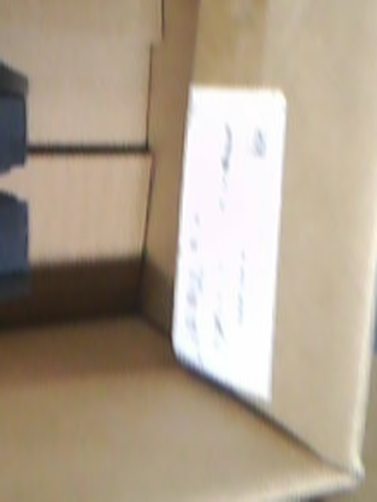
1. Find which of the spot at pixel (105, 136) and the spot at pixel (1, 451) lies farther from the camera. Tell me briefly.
Farther: the spot at pixel (105, 136)
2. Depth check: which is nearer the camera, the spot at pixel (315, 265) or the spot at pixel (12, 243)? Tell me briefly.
I'd say the spot at pixel (12, 243).
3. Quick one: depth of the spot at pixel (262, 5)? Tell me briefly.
The spot at pixel (262, 5) sits about 26.6 cm away.
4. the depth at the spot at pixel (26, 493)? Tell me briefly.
About 24.8 cm.
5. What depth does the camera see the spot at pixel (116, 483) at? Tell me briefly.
Somewhere near 25.4 cm.
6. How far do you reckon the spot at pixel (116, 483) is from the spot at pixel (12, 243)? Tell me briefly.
About 17.1 cm apart.
